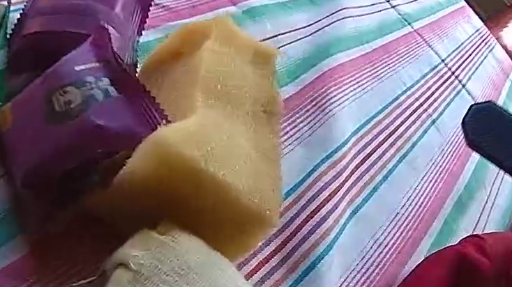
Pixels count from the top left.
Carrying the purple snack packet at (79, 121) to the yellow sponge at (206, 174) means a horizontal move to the right in the frame.
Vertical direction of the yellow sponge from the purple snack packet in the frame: down
